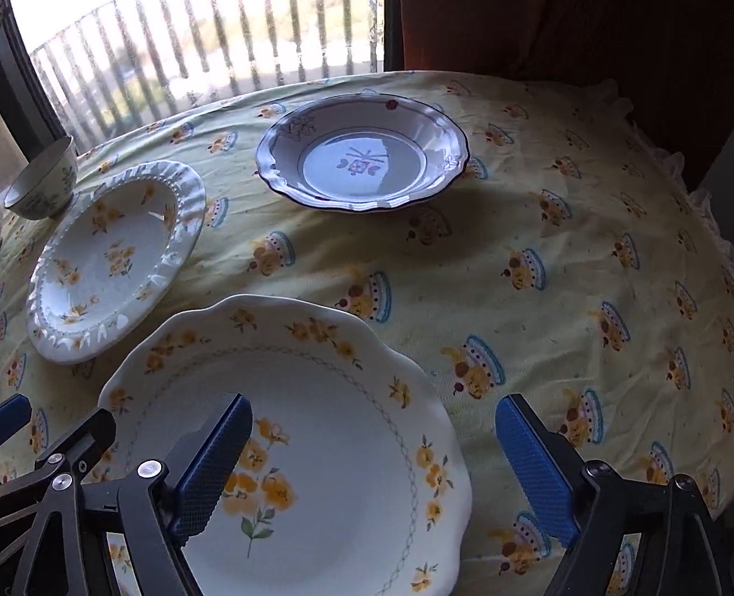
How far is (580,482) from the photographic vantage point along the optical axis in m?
0.063

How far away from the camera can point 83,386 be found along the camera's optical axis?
7.64 inches

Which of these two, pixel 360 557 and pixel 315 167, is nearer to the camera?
pixel 360 557

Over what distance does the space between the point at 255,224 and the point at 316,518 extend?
0.716 ft

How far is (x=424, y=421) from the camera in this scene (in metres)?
0.157

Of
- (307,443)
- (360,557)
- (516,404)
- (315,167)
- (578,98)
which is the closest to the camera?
(516,404)

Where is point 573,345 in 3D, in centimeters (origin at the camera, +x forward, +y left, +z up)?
(20.4, -14.2, -3.2)

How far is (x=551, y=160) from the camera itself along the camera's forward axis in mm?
304

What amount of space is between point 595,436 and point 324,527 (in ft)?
0.571

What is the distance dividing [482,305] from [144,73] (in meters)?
2.312

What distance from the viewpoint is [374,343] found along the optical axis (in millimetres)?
173

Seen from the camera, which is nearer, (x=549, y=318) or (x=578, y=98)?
(x=549, y=318)

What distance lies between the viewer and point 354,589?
129 mm

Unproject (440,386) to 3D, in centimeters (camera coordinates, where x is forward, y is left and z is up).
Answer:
(19.6, -4.3, -5.2)

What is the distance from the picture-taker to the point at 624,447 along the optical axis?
16.5 cm

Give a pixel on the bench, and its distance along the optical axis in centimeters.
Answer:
(571, 258), 23.9 centimeters

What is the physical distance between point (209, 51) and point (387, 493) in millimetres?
2210

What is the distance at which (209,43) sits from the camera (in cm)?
140.8

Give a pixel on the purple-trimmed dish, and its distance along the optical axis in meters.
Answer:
[362,152], 0.298 meters
